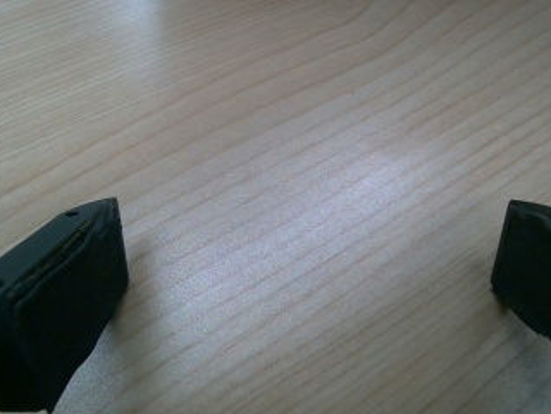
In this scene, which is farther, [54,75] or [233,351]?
[54,75]

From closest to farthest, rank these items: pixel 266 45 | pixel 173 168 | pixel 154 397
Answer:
pixel 154 397, pixel 173 168, pixel 266 45

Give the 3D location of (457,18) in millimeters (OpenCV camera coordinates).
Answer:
(66, -69, 136)

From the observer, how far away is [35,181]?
0.107 metres

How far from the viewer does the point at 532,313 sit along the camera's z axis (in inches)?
2.91

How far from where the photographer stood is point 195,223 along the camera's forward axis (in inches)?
4.02

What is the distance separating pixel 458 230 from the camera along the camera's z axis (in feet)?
0.335

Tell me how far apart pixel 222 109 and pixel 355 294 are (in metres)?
0.069

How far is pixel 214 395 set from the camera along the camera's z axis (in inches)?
3.34

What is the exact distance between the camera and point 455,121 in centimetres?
11.7

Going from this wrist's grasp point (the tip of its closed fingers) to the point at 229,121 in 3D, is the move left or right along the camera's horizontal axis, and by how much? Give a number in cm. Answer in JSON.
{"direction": "left", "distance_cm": 2.3}

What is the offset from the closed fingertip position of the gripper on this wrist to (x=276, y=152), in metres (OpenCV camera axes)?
(-0.008, -0.018, 0.000)

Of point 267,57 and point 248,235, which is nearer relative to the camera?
point 248,235

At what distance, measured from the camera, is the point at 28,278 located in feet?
0.188

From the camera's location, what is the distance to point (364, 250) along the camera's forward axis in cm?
9.9

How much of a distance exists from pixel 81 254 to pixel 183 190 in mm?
41

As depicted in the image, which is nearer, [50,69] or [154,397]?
[154,397]

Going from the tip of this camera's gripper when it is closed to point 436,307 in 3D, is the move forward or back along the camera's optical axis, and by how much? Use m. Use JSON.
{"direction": "back", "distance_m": 0.018}

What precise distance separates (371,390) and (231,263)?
0.147 feet

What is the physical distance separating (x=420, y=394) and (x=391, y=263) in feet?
0.102

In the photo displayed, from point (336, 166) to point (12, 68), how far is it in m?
0.114

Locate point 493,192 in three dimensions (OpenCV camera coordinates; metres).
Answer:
(0.062, -0.004, 0.107)

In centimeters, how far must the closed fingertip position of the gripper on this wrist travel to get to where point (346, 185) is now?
1.5

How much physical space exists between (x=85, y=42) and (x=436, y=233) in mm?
132

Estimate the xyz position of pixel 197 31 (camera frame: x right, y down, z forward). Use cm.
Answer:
(-2.8, -6.2, 13.2)

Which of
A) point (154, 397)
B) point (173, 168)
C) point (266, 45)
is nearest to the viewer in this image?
point (154, 397)

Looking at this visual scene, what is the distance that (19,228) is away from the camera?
3.98 inches
